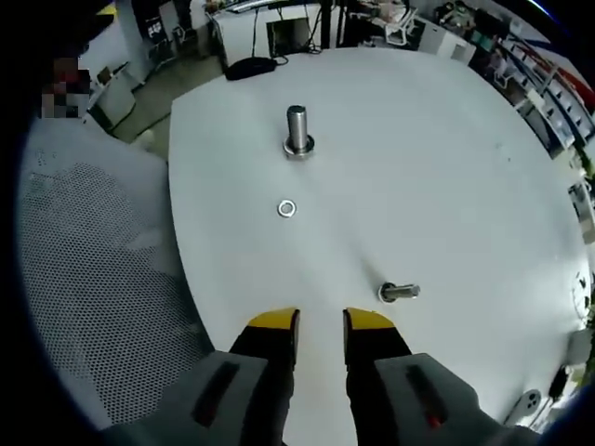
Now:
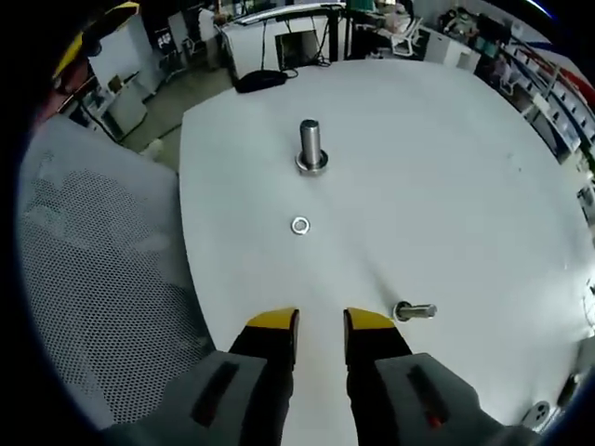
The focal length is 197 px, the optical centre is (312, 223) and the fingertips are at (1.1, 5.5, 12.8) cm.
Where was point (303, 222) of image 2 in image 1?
[289, 205]
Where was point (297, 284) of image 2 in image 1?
[285, 269]
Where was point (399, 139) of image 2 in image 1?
[388, 127]
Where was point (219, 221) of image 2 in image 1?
[208, 208]
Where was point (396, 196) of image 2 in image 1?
[383, 181]
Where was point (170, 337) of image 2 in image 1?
[165, 329]
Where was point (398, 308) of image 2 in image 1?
[383, 289]
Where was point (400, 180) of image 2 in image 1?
[387, 166]
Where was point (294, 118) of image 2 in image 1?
[281, 104]
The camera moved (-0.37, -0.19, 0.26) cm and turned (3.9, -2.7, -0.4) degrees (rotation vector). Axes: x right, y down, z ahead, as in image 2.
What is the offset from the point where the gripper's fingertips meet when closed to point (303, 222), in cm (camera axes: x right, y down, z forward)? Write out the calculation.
Same point in image 1: (289, 205)
Lens distortion: small
Without the rotation = (289, 205) rotated by (-3.9, 2.7, 0.4) degrees = (299, 218)
Parallax in x = 299 - 303 = -4 px, too small to triangulate
Depth by eye ≈ 19.7 cm
Right of the camera = (x - centre x) × depth / focal length = (303 - 312) × 19.7 / 197 = -0.9 cm
Down from the camera = (y - centre y) × depth / focal length = (222 - 223) × 19.7 / 197 = -0.1 cm
Offset = (right, down, depth) - fingertips = (-0.9, -0.1, 19.7) - (1.1, 5.5, 12.8) = (-2.0, -5.6, 6.9) cm
Is that point where the fingertips would close? no
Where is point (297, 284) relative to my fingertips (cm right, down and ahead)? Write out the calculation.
Same point in image 1: (285, 269)
Lens distortion: small
Without the rotation = (285, 269) rotated by (-3.9, 2.7, 0.4) degrees = (294, 283)
Parallax in x = 294 - 297 = -3 px, too small to triangulate
Depth by eye ≈ 17.2 cm
Right of the camera ≈ -1.4 cm
Down from the camera ≈ 5.6 cm
Offset = (right, down, depth) - fingertips = (-1.4, 5.6, 17.2) - (1.1, 5.5, 12.8) = (-2.5, 0.1, 4.4) cm
Is that point where the fingertips would close? no
